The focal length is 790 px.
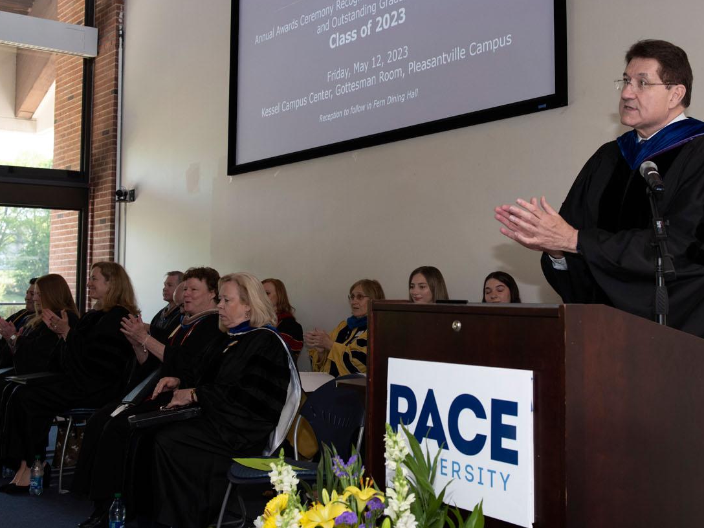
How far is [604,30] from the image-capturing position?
4019 mm

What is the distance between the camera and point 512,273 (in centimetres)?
448

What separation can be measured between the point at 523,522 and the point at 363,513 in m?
0.27

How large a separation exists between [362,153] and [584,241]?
3970mm

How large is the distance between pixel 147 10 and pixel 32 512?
602cm

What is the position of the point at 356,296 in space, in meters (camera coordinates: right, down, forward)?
(0.03, 0.21, 5.15)

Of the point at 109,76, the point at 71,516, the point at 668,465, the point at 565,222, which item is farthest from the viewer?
the point at 109,76

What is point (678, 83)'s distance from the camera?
2.08m

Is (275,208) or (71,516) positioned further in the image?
(275,208)

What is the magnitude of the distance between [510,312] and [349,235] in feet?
14.7

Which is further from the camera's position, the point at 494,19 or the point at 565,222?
the point at 494,19

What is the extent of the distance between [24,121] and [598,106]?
7.60m

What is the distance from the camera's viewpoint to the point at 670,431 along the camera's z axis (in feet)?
4.53

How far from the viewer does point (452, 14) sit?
15.7 ft

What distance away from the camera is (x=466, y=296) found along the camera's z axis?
4.75 metres

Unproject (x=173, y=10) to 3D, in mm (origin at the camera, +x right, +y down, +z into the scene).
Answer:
(-1844, -2635, 8366)

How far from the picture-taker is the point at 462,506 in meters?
1.40

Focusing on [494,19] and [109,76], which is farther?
[109,76]

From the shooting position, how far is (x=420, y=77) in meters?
5.01

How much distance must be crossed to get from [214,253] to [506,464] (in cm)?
644

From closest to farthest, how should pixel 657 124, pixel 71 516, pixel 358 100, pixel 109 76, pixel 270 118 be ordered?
pixel 657 124 → pixel 71 516 → pixel 358 100 → pixel 270 118 → pixel 109 76

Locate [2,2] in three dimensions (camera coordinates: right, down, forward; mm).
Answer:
(-3992, -2993, 9380)

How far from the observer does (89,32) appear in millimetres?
9758
